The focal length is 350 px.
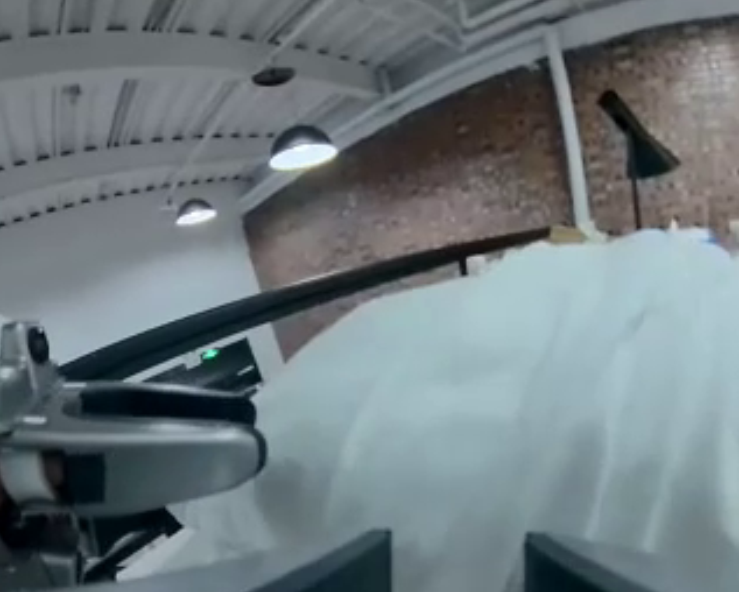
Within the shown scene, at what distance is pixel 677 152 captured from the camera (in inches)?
72.77

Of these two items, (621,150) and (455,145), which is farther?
(455,145)

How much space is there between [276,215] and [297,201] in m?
0.637

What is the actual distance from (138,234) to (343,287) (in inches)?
216.61

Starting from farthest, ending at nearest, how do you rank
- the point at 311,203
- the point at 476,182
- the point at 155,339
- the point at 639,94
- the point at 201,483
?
the point at 311,203 > the point at 476,182 > the point at 639,94 > the point at 155,339 > the point at 201,483

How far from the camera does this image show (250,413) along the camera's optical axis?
20.7 centimetres

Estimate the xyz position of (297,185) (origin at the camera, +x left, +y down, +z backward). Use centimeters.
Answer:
(103.3, -155.9, -508.9)

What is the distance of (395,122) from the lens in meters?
3.654

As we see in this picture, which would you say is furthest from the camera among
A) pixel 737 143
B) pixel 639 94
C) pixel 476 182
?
pixel 476 182

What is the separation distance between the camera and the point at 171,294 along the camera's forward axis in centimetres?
554.7

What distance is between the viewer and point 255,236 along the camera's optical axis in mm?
6304

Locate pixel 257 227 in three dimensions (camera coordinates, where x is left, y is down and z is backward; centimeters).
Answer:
(190.2, -118.1, -614.4)

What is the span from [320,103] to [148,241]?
331.8 cm

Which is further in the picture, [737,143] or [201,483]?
[737,143]

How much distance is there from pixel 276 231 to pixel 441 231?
3.160 m

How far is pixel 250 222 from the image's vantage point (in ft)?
20.696

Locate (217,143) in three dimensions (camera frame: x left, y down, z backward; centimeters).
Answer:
(194.2, -194.4, -443.3)

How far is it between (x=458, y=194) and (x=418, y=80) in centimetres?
113.8

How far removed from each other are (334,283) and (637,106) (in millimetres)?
2579

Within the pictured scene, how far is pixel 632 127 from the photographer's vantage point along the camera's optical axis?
592mm

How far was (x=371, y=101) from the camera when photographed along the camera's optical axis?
12.661 feet

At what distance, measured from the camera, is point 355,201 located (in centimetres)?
429.9
